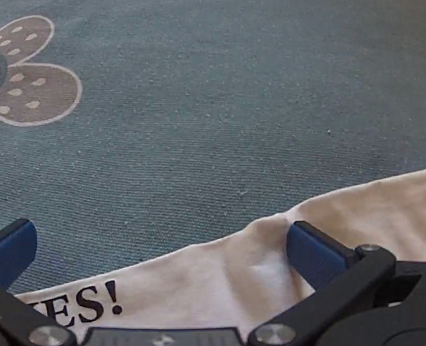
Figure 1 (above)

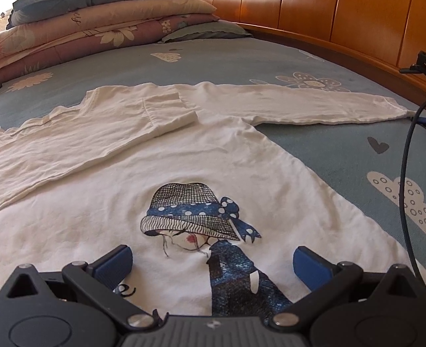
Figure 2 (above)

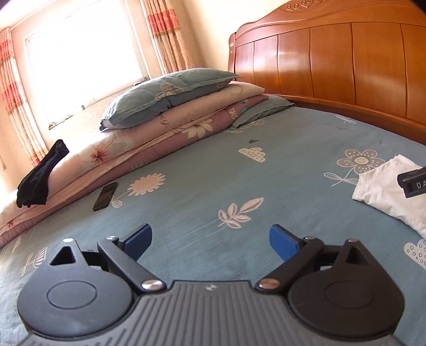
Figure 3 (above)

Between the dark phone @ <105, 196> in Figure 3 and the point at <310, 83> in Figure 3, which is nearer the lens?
dark phone @ <105, 196> in Figure 3
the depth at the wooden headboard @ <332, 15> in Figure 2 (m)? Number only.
0.651
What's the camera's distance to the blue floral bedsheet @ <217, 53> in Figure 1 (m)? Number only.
0.236
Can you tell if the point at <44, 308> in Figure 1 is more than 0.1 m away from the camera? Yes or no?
yes
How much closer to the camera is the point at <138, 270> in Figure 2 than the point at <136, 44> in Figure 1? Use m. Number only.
0.103
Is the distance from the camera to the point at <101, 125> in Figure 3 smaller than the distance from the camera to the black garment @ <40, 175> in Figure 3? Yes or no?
no
